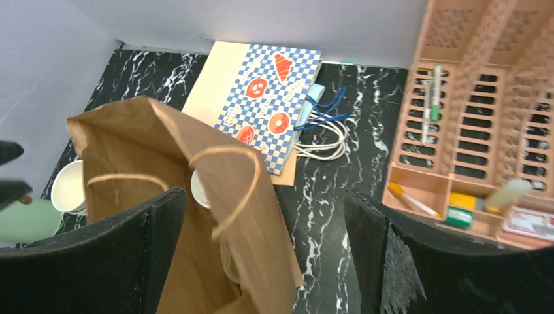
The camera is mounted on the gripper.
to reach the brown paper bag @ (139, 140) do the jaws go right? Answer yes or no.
No
